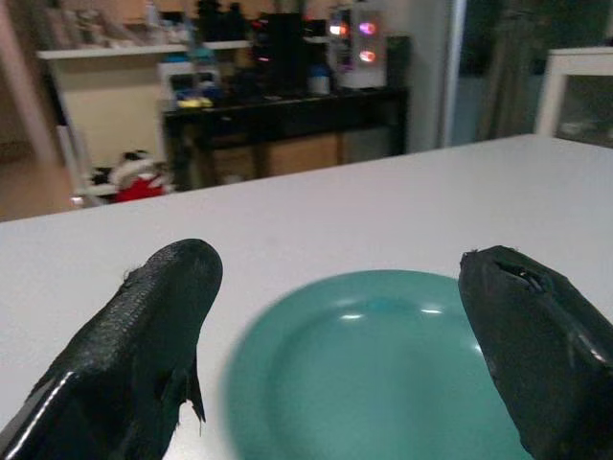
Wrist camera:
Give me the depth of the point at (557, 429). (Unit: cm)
6.6 cm
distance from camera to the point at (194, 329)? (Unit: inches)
3.3 in
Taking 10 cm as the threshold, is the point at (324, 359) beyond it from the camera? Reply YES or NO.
YES
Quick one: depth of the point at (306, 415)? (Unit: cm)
22.5 cm
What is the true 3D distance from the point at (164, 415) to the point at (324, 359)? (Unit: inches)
8.0 in
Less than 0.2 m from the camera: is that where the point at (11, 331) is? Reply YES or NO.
NO
